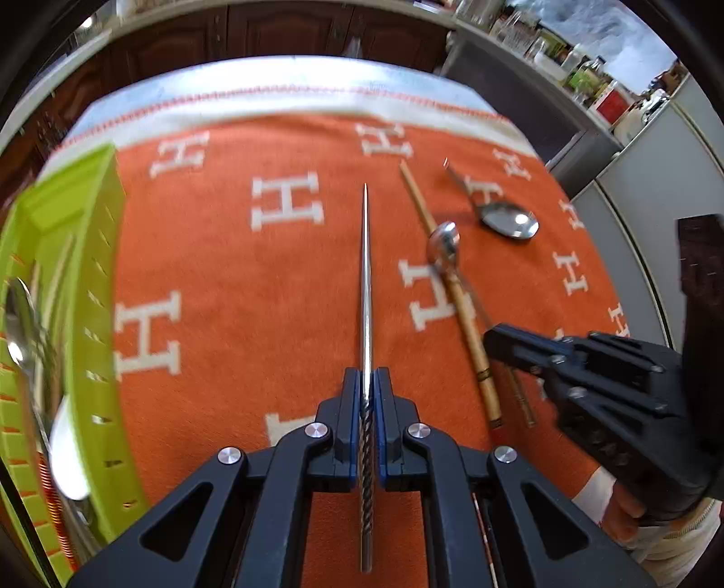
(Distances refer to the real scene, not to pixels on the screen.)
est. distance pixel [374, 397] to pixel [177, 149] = 236 mm
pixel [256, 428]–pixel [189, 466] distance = 43 mm
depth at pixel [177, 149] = 166 mm
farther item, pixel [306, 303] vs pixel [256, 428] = Pixel [306, 303]
